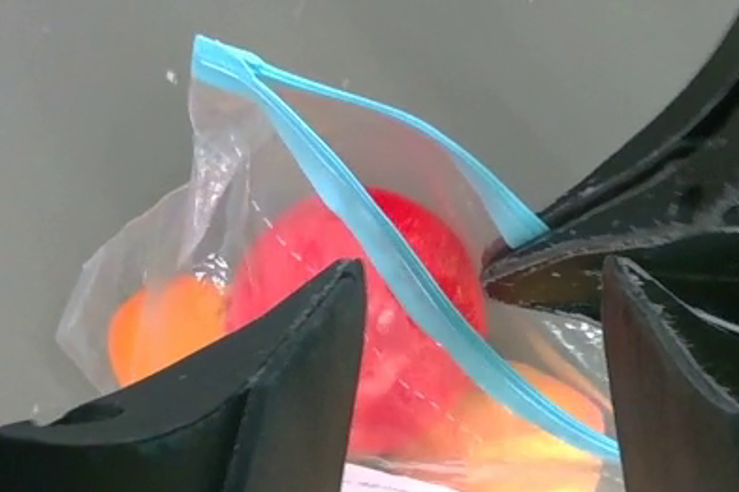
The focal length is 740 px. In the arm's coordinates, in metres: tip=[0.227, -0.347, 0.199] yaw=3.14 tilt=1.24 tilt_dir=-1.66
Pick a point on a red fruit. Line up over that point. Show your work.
Red fruit: pixel (410, 385)
Going straight down, the gripper lands at: (436, 320)
Offset right in the picture ≈ -0.003 m
Offset up in the picture ≈ -0.014 m
Picture right, in the arm's axes = (cos(yaw), sin(yaw)) = (cos(3.14), sin(3.14)) = (-1.000, 0.002)
Picture up, in the arm's axes = (-sin(yaw), cos(yaw)) = (-0.002, -1.000)
Move = offset right × picture right + offset up × picture up = -0.003 × (-1.000, 0.002) + (-0.014) × (-0.002, -1.000) = (0.003, 0.014) m
Goal = tip + move = (0.227, -0.347) + (0.003, 0.014) = (0.230, -0.333) m
Length of the move = √(0.003² + 0.014²) = 0.014 m
Lined up before moving (within 0.02 m)? 0.014 < 0.02, so yes
